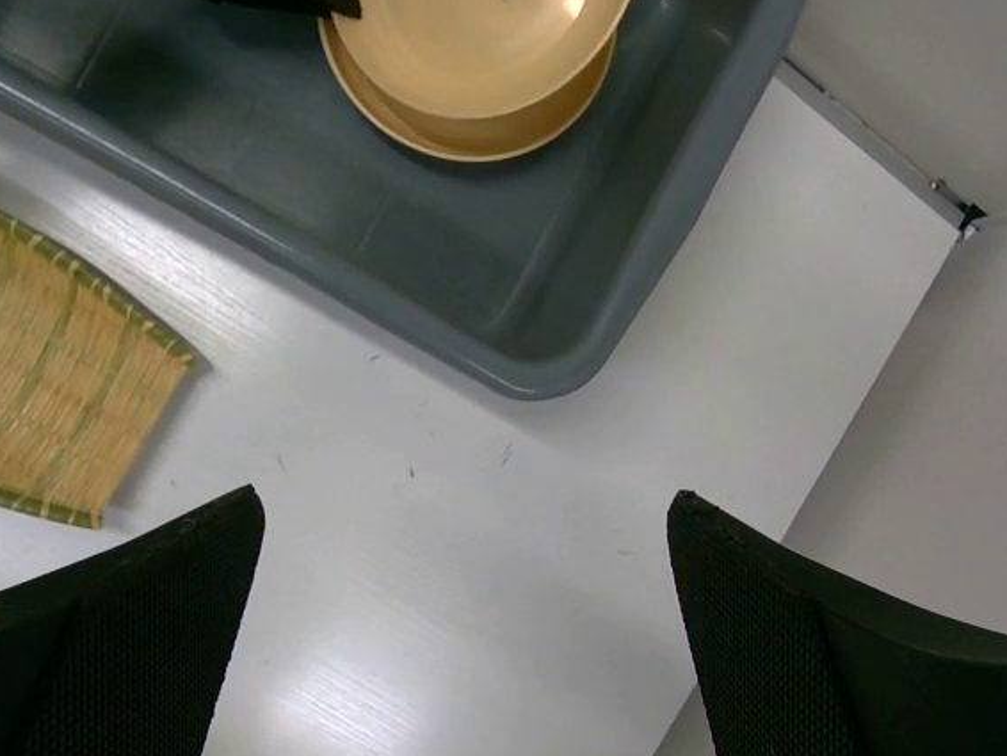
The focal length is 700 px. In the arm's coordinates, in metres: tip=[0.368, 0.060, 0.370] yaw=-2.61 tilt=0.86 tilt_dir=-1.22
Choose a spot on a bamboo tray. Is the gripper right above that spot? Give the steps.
Bamboo tray: pixel (41, 378)
Spot straight below the gripper: (385, 426)
Offset right in the picture ≈ -0.218 m
Offset up in the picture ≈ 0.033 m
Picture right, in the arm's axes = (cos(yaw), sin(yaw)) = (cos(-2.61), sin(-2.61)) = (-0.862, -0.507)
Picture up, in the arm's axes = (-sin(yaw), cos(yaw)) = (0.507, -0.862)
Move = offset right * picture right + offset up * picture up = -0.218 * (-0.862, -0.507) + 0.033 * (0.507, -0.862) = (0.205, 0.082) m
Goal = tip + move = (0.368, 0.060) + (0.205, 0.082) = (0.573, 0.142) m
Length of the move = sqrt(0.205^2 + 0.082^2) = 0.221 m
Lined up (within 0.02 m)? 0.221 >= 0.02, so no
